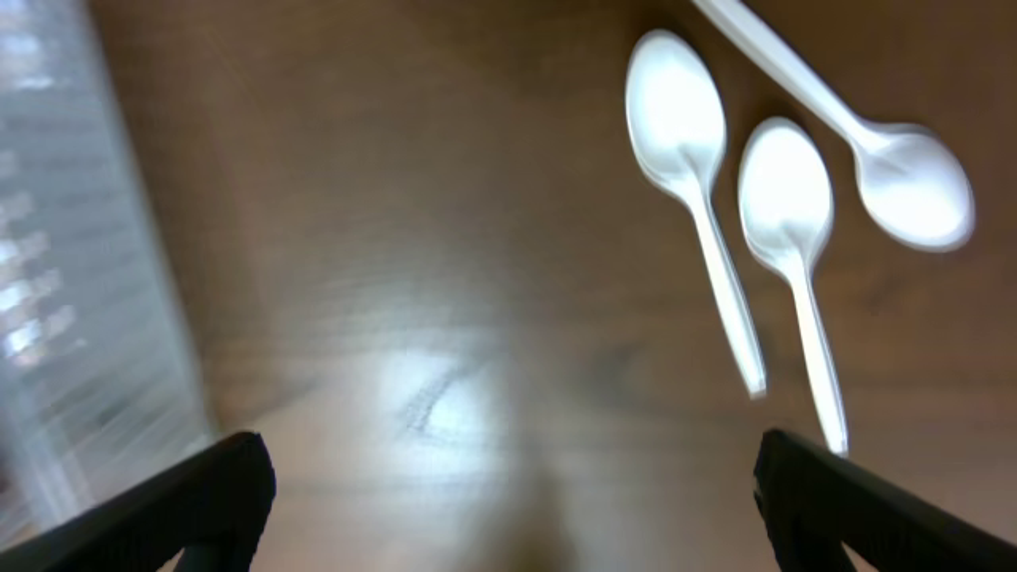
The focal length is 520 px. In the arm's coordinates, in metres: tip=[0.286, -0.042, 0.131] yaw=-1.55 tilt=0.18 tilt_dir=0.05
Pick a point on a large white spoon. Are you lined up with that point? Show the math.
Large white spoon: pixel (912, 180)
Spot straight below the gripper: (507, 280)
Error right in the image: about 0.171 m
Error up in the image: about 0.046 m
Image right, in the arm's axes = (cos(yaw), sin(yaw)) = (cos(-1.55), sin(-1.55)) = (0.021, -1.000)
Image up, in the arm's axes = (-sin(yaw), cos(yaw)) = (1.000, 0.021)
Move = error right * image right + error up * image up = 0.171 * (0.021, -1.000) + 0.046 * (1.000, 0.021) = (0.050, -0.170) m
Target = tip + move = (0.286, -0.042) + (0.050, -0.170) = (0.336, -0.212) m
Length of the move = sqrt(0.050^2 + (-0.170)^2) = 0.177 m
Lined up (within 0.02 m)? 0.177 >= 0.02, so no
